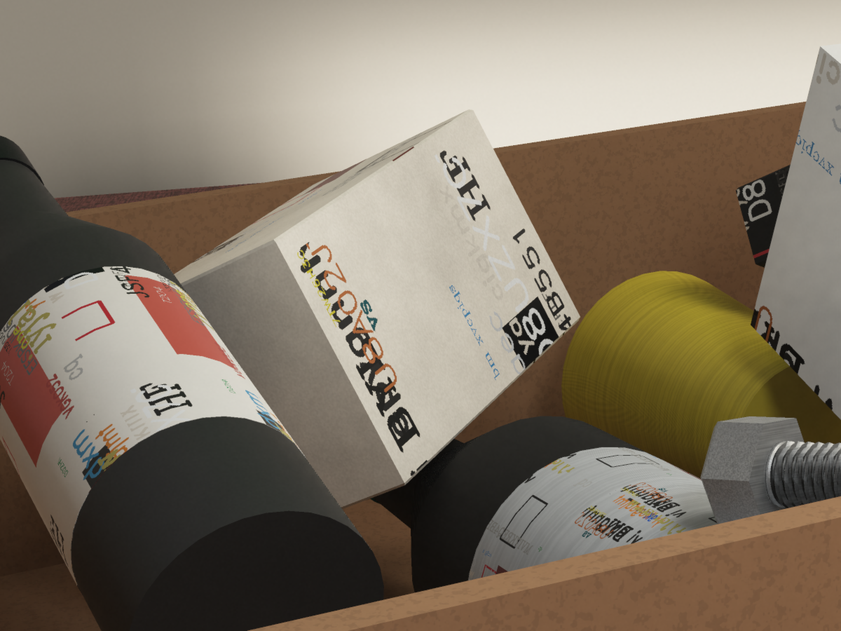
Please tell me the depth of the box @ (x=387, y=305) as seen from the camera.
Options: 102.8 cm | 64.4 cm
64.4 cm
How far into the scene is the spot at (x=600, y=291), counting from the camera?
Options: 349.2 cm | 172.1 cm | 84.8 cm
84.8 cm
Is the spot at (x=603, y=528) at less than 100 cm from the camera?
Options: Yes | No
Yes
